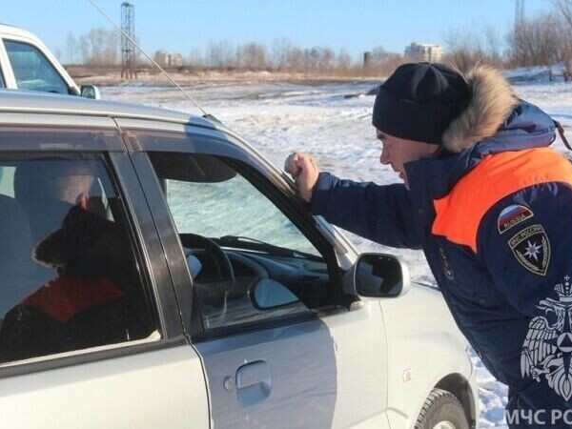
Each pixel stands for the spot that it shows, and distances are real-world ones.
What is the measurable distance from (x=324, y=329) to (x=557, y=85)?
2832 centimetres

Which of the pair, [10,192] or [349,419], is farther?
[349,419]

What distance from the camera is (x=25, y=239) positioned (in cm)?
195

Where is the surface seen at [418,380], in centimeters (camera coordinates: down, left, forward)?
(60, -48, 294)

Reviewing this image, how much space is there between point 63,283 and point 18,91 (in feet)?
1.68

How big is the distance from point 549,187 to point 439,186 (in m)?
0.31

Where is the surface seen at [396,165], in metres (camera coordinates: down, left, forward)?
(-0.15, -0.33, 2.45)

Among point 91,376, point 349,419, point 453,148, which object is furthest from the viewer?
point 349,419

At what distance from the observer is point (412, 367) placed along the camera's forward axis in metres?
2.90

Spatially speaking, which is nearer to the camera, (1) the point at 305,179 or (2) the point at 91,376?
(2) the point at 91,376

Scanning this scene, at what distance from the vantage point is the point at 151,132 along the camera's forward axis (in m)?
2.22

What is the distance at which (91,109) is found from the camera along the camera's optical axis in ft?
6.88

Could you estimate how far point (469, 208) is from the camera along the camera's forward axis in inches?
79.8

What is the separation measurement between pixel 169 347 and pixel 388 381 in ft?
3.25

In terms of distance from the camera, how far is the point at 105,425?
5.85 ft

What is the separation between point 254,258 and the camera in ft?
9.63

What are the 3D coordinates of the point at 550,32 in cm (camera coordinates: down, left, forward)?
(-842, -1226, 3755)

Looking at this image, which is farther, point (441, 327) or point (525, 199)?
point (441, 327)

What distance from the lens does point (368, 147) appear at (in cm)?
1472

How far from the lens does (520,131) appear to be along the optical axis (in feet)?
7.04

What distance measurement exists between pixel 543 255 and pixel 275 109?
20909 millimetres

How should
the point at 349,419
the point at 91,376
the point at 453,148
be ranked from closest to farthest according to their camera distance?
the point at 91,376 → the point at 453,148 → the point at 349,419

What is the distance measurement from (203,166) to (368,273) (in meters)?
0.62
